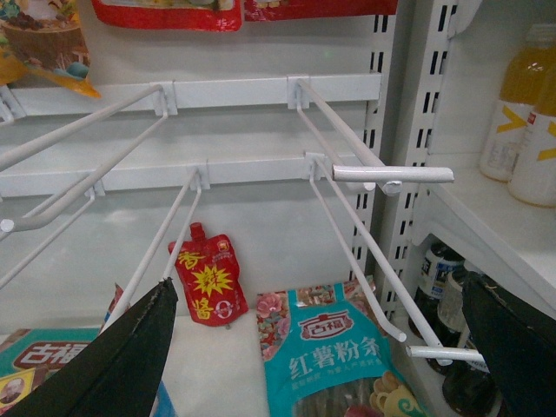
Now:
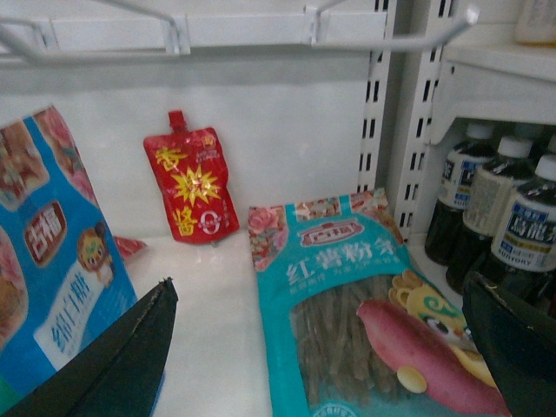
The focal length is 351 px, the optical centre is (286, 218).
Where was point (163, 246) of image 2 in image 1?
[184, 327]
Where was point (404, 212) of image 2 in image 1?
[390, 290]
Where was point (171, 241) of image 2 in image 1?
[190, 321]
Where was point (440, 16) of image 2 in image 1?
[417, 147]
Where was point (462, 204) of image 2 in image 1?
[438, 295]
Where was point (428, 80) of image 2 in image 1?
[409, 192]
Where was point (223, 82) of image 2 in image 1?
[236, 202]
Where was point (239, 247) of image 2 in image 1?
[248, 328]
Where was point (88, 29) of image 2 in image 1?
[128, 174]
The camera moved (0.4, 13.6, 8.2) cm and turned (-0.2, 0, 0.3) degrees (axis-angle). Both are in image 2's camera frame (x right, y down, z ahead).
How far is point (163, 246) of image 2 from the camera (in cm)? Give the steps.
In image 1: (184, 327)
Lens distortion: small
With the camera's turn undone = (184, 327) rotated by (0.2, 0, -0.3) degrees = (185, 326)
Shift in y = 326 - 246 = 80 px
Pixels from centre = 326 - 218 = 108 px
Depth = (focal length × move down - pixels from centre × move ahead) / shift = (351 × 13.6 - 108 × 8.2) / 80 = (4773.6 - 885.6) / 80 = 3888 / 80 = 48.6 cm
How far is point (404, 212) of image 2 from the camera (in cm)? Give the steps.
In image 1: (390, 290)
Lens distortion: small
With the camera's turn undone = (390, 290) rotated by (0.2, 0, -0.3) degrees = (390, 288)
Shift in y = 288 - 212 = 76 px
Pixels from centre = 288 - 218 = 70 px
Depth = (focal length × move down - pixels from centre × move ahead) / shift = (351 × 13.6 - 70 × 8.2) / 76 = (4773.6 - 574) / 76 = 4199.6 / 76 = 55.3 cm
